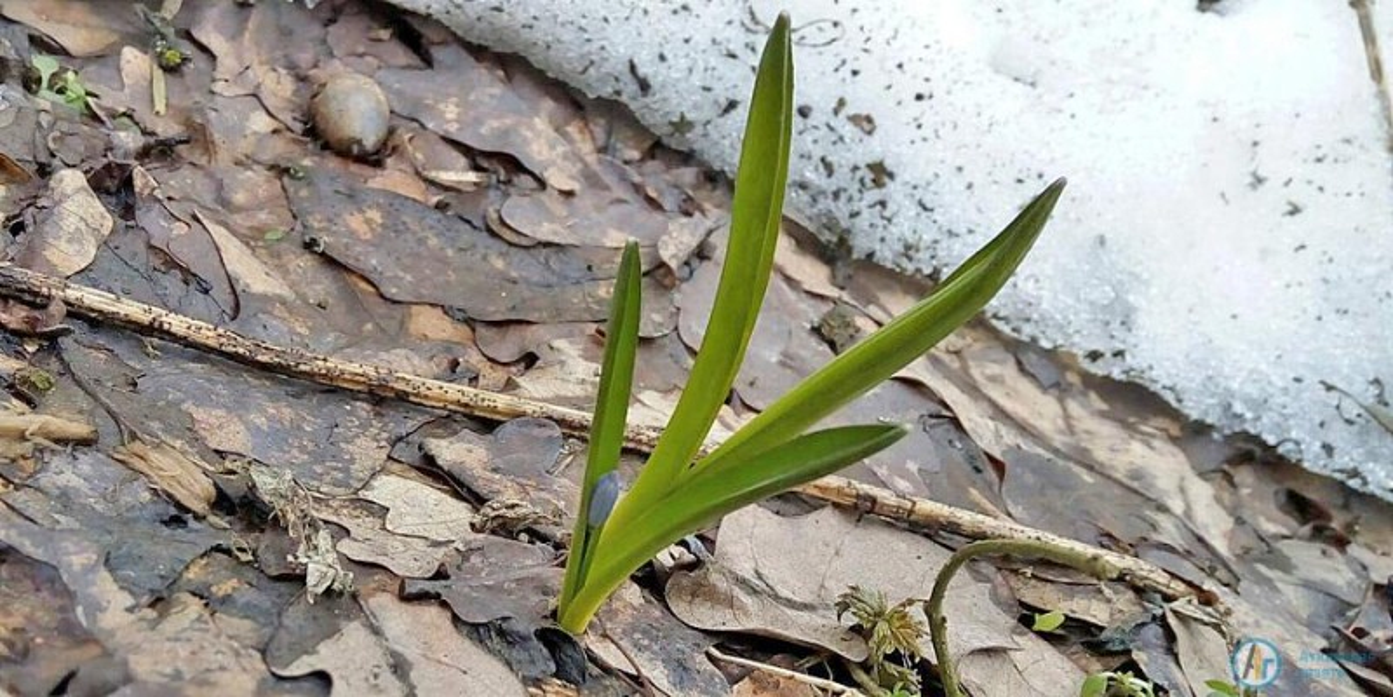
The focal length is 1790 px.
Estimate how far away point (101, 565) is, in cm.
29.3
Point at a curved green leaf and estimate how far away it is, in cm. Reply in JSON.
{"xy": [733, 274], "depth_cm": 29.6}
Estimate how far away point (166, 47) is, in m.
0.450
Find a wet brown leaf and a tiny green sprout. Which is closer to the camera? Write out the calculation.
Wet brown leaf: pixel (841, 563), depth ≈ 36.7 cm
Tiny green sprout: pixel (720, 361), depth ≈ 29.9 cm
Compare the depths: 29.9 < 36.7
Closer to the camera: tiny green sprout
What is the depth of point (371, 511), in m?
0.335
